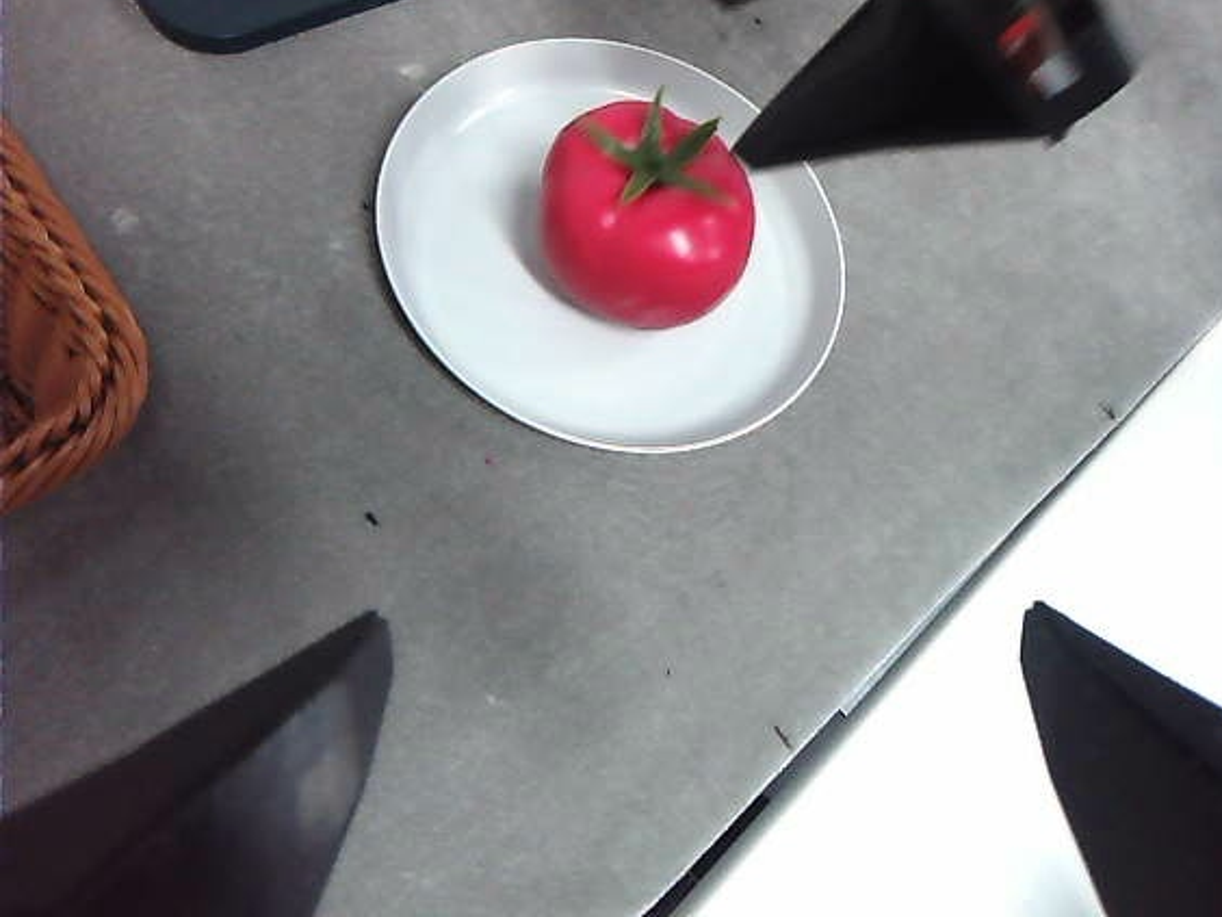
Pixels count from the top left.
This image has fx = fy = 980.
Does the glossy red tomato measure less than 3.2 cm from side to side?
Nope.
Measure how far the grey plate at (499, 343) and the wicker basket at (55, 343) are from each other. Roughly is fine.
14 cm.
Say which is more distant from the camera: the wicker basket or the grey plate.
The grey plate.
